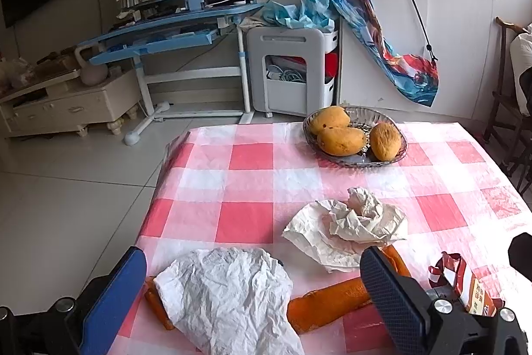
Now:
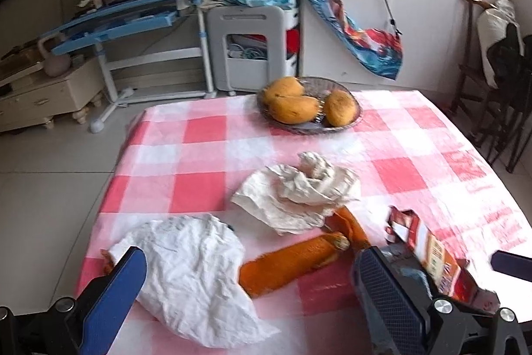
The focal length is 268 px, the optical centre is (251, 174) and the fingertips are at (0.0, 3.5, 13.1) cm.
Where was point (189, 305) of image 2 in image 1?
[237, 341]
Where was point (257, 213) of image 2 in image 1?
[308, 250]
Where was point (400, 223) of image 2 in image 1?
[450, 268]
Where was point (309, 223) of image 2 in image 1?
[357, 261]
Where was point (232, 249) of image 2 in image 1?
[282, 285]
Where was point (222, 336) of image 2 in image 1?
out of view
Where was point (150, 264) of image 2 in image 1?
[198, 296]
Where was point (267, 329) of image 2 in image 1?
out of view
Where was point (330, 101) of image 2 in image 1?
[377, 134]
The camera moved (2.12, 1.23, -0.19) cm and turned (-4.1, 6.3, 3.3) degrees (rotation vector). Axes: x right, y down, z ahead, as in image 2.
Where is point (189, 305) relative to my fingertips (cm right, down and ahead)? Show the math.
Same point in image 1: (237, 341)
Lens distortion: too large to triangulate
Depth ≈ 15.9 cm
Right of the camera ≈ -4.1 cm
Down from the camera ≈ 8.7 cm
From the fingertips = (right, down, depth) − fingertips = (-4.1, 8.7, 15.9) − (0.0, 3.5, 13.1) = (-4.1, 5.2, 2.8) cm
Between the fingers? no
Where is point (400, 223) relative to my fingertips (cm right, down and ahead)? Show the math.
Same point in image 1: (450, 268)
Lens distortion: too large to triangulate
Depth ≈ 14.4 cm
Right of the camera ≈ 9.2 cm
Down from the camera ≈ 3.0 cm
From the fingertips = (right, down, depth) − fingertips = (9.2, 3.0, 14.4) − (0.0, 3.5, 13.1) = (9.2, -0.5, 1.3) cm
Between the fingers? no
